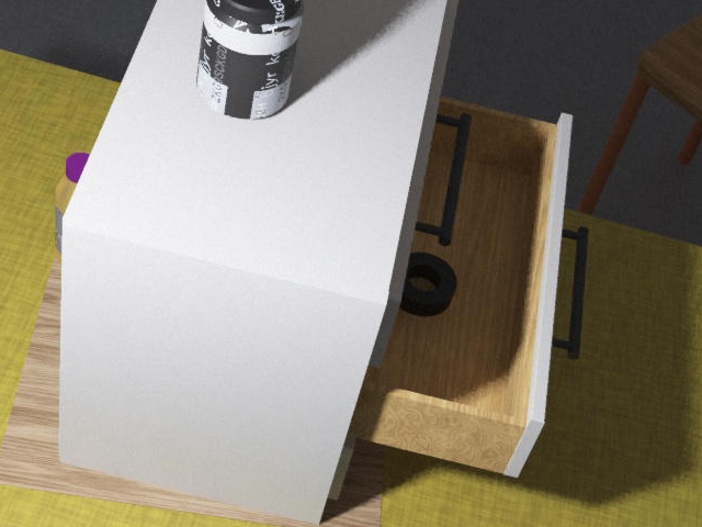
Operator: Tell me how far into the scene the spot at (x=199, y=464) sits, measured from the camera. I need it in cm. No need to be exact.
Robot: 122 centimetres.
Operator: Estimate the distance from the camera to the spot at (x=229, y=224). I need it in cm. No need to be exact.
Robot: 104 centimetres.
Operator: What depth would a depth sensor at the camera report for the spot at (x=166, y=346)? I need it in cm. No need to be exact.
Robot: 110 centimetres.
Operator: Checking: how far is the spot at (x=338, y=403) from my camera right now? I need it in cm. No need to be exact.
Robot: 112 centimetres.
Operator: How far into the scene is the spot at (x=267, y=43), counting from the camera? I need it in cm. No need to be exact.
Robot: 105 centimetres.
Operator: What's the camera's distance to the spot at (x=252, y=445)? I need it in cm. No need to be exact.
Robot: 118 centimetres.
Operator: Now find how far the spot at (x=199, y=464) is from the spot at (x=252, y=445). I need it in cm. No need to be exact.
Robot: 7 centimetres.
